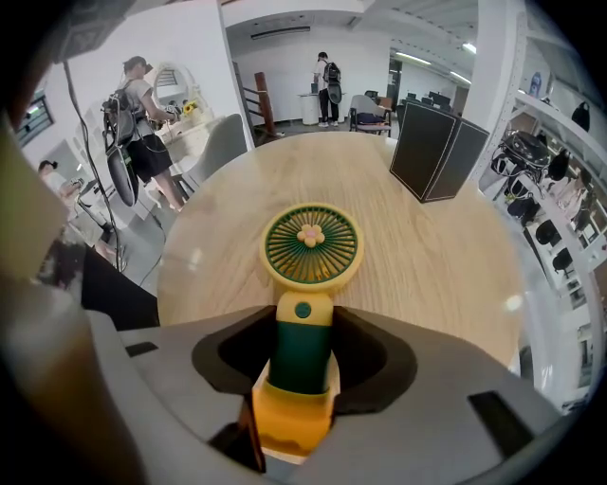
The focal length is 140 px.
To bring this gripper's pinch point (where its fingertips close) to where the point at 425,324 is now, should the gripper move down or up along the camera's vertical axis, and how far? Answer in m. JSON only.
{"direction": "down", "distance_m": 0.020}

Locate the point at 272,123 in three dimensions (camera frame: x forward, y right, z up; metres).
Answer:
(2.631, -0.700, 2.544)

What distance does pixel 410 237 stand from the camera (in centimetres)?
14.2

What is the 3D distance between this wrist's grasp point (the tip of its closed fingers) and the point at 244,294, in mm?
54

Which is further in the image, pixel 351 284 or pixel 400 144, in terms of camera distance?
pixel 400 144

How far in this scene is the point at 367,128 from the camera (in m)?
1.345

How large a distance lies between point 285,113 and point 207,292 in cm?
478.7

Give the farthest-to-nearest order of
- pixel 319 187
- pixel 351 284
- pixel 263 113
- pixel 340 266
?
pixel 263 113
pixel 319 187
pixel 351 284
pixel 340 266

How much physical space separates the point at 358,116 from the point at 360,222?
196.0 centimetres

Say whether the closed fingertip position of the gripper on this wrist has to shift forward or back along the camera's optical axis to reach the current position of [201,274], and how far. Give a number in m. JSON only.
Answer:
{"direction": "forward", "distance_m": 0.035}

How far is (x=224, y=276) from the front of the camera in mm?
138

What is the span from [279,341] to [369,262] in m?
0.103

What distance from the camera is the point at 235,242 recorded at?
0.163m

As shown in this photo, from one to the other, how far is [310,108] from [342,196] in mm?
4210

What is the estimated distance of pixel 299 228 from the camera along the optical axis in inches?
4.30

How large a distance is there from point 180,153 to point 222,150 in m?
1.137

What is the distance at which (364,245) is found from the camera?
143 millimetres

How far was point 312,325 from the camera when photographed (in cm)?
8.3

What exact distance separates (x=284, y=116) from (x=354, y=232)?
4.801 metres

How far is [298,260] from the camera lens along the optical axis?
3.99 inches

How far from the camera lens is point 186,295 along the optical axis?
127 millimetres

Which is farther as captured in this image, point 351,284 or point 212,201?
point 212,201

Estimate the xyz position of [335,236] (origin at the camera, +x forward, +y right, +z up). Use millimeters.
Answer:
(106, 23, 2)

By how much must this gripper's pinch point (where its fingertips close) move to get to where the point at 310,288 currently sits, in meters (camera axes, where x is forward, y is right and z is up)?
(-0.014, 0.011, 0.020)

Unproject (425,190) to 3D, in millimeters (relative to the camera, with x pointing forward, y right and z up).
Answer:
(157, 165, 66)

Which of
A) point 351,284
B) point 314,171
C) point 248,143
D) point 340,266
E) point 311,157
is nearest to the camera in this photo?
point 340,266

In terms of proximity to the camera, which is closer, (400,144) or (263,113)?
(400,144)
